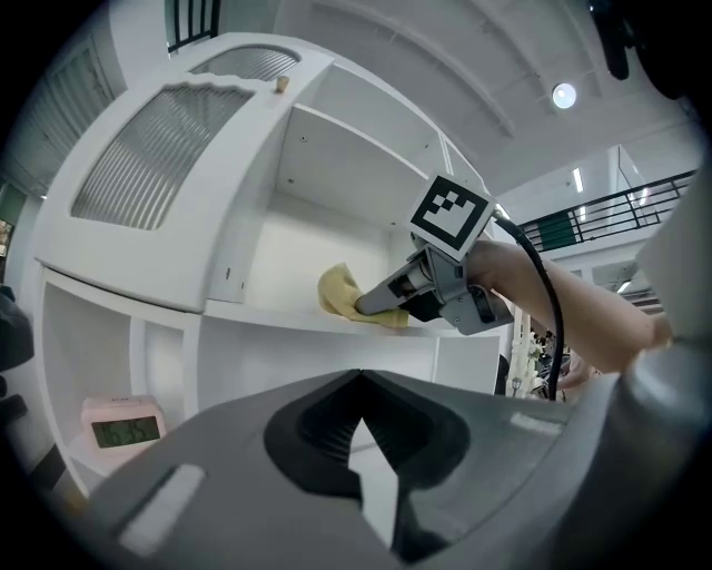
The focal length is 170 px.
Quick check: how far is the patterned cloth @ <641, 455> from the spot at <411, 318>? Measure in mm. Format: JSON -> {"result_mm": null}
